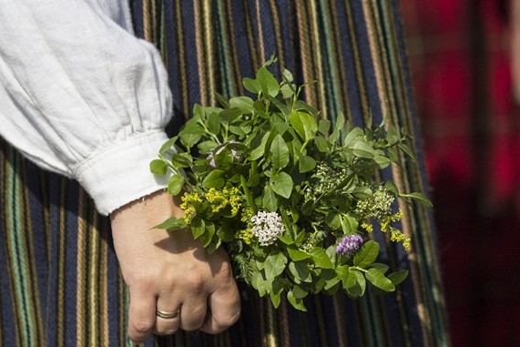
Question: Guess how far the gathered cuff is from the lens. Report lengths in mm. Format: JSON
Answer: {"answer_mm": 926}

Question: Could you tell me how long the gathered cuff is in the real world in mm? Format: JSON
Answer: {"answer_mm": 74}

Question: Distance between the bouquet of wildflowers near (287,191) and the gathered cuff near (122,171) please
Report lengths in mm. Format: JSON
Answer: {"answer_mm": 131}

